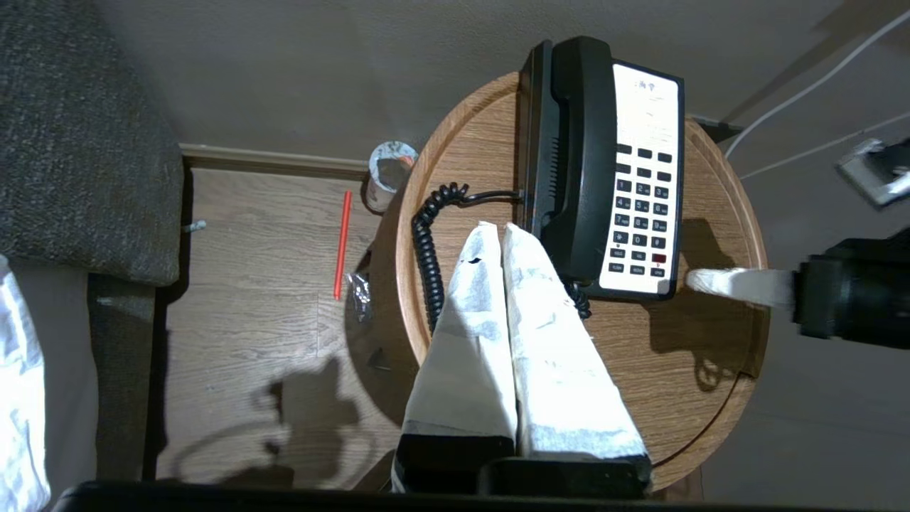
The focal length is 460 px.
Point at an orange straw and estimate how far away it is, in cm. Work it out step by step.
Location: (345, 212)
Edge pixels: (336, 299), (348, 190)
Size in pixels = √((348 − 336)² + (299 − 190)²) = 110 px
Actual size ≈ 23.5 cm
Distance from the camera = focal length × actual size / size in pixels = 460 × 23.5 / 110 = 98.3 cm
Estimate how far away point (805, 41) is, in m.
0.54
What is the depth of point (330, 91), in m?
0.65
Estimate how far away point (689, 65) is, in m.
0.58
